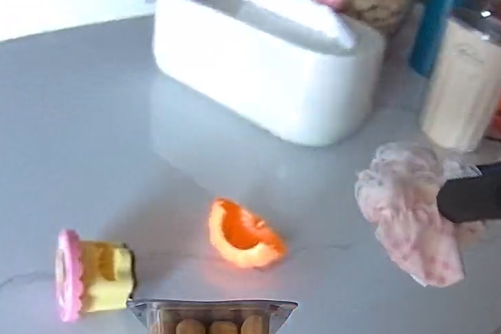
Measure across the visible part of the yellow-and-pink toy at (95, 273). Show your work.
Actual span ≈ 4.3 cm
Edge pixels: (95, 241), (95, 312)
Apparent span = 312 - 241 = 71 px
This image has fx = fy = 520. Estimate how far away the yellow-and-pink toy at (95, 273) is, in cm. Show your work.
Distance from the camera = focal length × actual span / apparent span = 520 × 4.3 / 71 = 31.5 cm
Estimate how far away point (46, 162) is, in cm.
44.3
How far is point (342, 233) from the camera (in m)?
0.40
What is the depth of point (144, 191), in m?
0.42
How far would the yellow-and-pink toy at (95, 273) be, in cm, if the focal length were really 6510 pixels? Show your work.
Distance from the camera = focal length × actual span / apparent span = 6510 × 4.3 / 71 = 394.3 cm
